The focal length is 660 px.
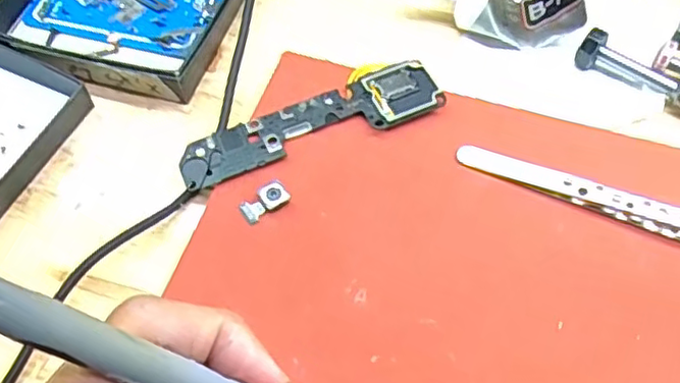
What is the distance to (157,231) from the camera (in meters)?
0.26

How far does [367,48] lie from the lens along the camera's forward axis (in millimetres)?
301

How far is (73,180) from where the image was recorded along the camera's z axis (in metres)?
0.28

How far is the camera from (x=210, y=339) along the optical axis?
0.17 metres

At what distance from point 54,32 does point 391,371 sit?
0.724ft

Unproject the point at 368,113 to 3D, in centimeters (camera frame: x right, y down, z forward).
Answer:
(1.2, -3.2, 27.4)

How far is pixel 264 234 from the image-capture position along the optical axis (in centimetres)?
25.1

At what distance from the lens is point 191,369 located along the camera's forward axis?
159 mm

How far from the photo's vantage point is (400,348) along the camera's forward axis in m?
0.23

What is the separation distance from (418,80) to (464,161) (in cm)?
4.1

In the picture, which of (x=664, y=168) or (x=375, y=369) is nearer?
(x=375, y=369)

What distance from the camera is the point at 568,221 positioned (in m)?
0.25

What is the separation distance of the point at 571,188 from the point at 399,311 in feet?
0.27

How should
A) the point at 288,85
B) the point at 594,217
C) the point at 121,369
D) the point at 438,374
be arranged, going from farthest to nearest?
1. the point at 288,85
2. the point at 594,217
3. the point at 438,374
4. the point at 121,369

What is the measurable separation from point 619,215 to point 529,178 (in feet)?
0.12

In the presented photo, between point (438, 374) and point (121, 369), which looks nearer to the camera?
point (121, 369)

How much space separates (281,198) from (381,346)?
0.07 m

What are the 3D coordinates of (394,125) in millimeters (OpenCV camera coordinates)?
(22, -27, 272)

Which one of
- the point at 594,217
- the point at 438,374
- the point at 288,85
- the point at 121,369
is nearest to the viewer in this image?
the point at 121,369

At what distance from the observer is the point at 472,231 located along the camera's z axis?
0.25 metres

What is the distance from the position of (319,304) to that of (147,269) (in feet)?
0.23

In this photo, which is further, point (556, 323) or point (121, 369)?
point (556, 323)

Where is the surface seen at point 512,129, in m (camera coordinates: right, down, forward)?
(0.071, -0.025, 0.274)
